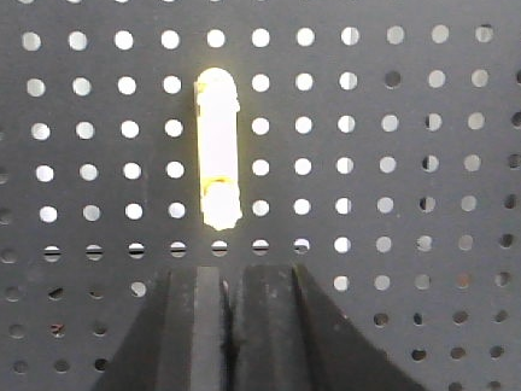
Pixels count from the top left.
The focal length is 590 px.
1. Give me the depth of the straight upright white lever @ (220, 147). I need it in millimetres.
203
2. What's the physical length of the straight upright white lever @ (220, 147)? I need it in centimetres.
5.7
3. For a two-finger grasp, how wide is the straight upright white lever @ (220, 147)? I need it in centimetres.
1.3
